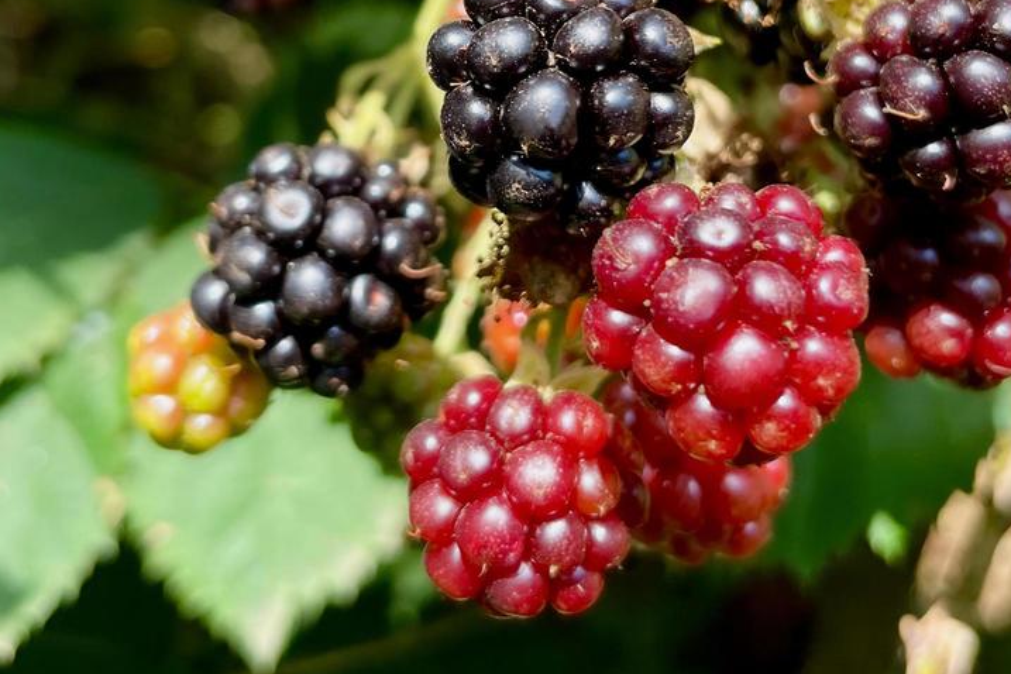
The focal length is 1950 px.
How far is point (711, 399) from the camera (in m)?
0.126
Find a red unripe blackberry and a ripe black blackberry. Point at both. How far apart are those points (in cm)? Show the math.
Red unripe blackberry: at (728, 315), depth ≈ 12.6 cm
Ripe black blackberry: at (561, 92), depth ≈ 12.7 cm
Offset across the image ≈ 1.8 cm
Depth offset = 12.7 − 12.6 = 0.1 cm
Distance = √(offset across the image² + depth offset²) = √(1.8² + 0.1²) = 1.8 cm
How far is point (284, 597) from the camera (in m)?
0.174
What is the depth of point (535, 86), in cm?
12.8
